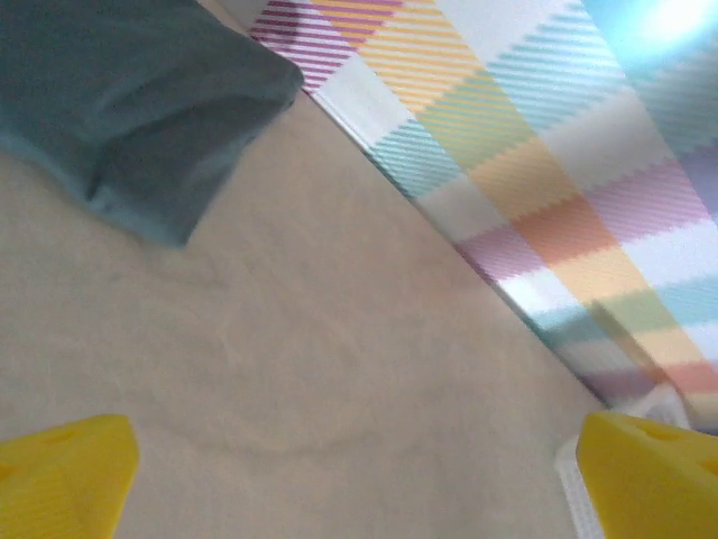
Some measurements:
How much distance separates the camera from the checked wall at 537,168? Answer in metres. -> 0.467 m
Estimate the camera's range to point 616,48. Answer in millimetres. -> 360 mm
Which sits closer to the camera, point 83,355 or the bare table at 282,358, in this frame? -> point 83,355
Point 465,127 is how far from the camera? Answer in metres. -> 0.459 m
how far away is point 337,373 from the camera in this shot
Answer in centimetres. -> 41.2 cm
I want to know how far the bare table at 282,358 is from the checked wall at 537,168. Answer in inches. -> 13.0 in
